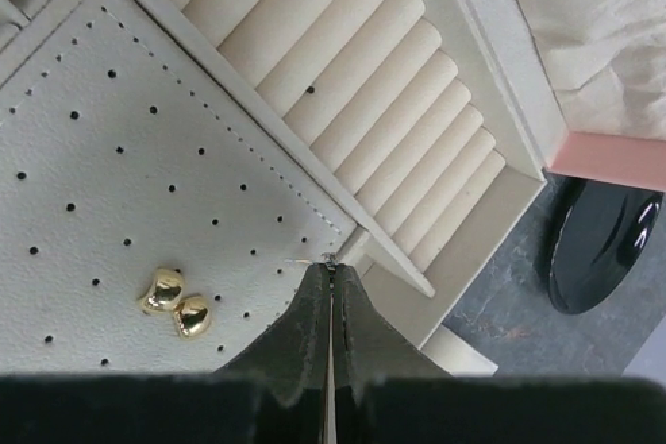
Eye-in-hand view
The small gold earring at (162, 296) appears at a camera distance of 13 cm.
